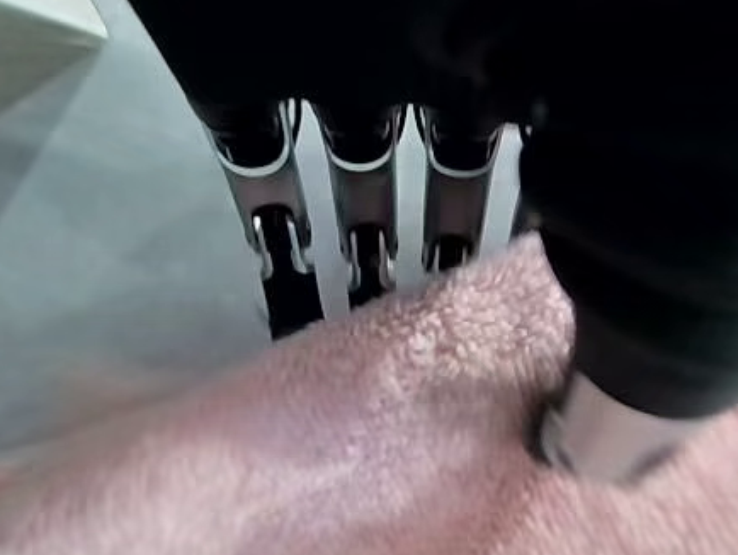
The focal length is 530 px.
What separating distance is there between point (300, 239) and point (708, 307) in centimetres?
9.8

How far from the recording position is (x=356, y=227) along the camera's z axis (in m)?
0.14

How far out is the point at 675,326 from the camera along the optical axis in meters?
0.07

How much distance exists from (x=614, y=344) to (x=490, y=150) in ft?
0.19

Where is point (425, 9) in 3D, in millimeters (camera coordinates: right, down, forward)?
(7, -32, 70)

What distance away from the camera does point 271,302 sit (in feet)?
0.48

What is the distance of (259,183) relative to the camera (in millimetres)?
133

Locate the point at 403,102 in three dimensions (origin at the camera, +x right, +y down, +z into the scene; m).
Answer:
(0.006, -0.028, 0.092)

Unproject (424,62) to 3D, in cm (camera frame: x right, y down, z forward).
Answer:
(0.8, -3.1, 8.3)

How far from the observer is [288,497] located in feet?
0.41

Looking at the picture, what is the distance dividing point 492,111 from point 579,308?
0.03 metres

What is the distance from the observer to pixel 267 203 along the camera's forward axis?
136 millimetres

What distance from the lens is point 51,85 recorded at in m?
0.17

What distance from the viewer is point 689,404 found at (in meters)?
0.08

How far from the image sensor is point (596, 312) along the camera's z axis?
78mm

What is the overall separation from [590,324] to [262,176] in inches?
3.27
